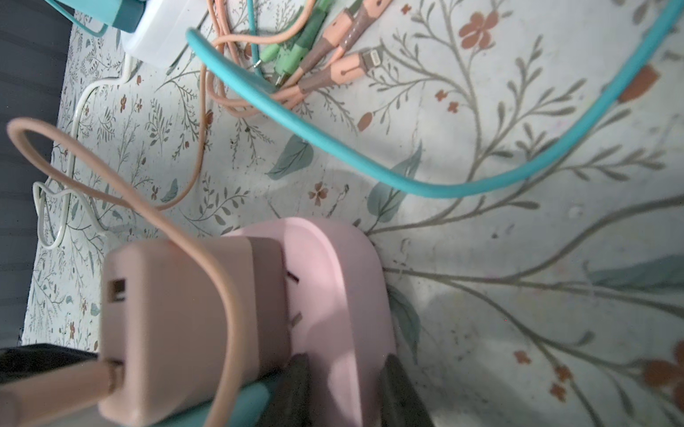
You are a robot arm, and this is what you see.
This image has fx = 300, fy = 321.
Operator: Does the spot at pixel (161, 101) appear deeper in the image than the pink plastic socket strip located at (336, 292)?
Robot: Yes
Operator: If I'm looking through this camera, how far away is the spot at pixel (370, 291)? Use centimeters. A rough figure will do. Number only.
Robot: 10
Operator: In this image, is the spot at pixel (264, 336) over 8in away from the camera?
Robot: No
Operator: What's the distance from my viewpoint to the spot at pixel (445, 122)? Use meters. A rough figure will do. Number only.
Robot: 0.11
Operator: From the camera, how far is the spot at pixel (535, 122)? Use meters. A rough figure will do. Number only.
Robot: 0.09
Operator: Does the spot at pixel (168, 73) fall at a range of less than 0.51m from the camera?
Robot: Yes
